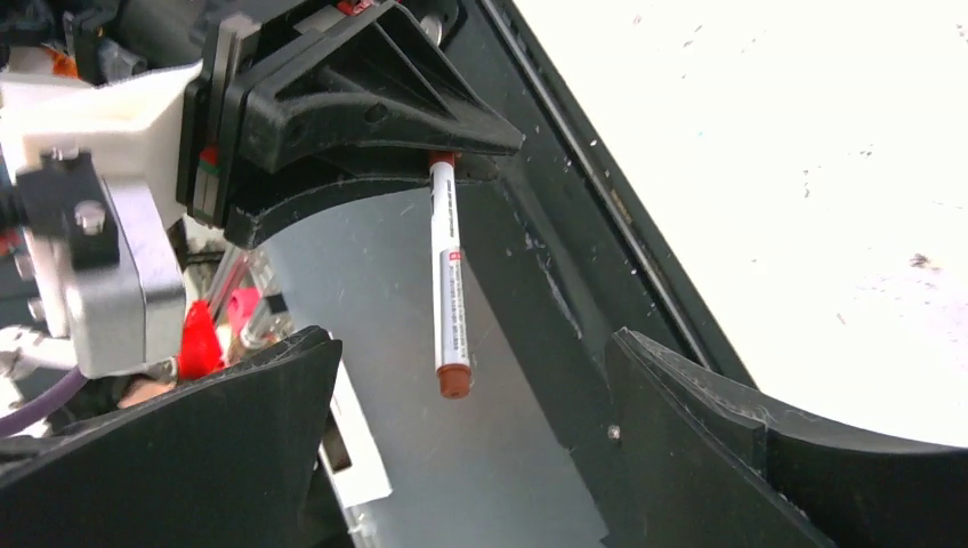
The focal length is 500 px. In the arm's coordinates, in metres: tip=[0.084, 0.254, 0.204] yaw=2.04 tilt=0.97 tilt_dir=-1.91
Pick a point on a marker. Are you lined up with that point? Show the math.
Marker: pixel (452, 353)
Going straight down, the gripper lands at: (470, 333)
Offset right in the picture ≈ -0.002 m
Offset up in the picture ≈ -0.006 m
Picture right, in the arm's axes = (cos(yaw), sin(yaw)) = (cos(2.04), sin(2.04)) = (-0.452, 0.892)
Picture up, in the arm's axes = (-sin(yaw), cos(yaw)) = (-0.892, -0.452)
Move = offset right * picture right + offset up * picture up = -0.002 * (-0.452, 0.892) + (-0.006) * (-0.892, -0.452) = (0.006, 0.001) m
Goal = tip + move = (0.084, 0.254) + (0.006, 0.001) = (0.090, 0.255) m
Length of the move = sqrt(0.006^2 + 0.001^2) = 0.006 m
Lined up (within 0.02 m)? 0.006 < 0.02, so yes
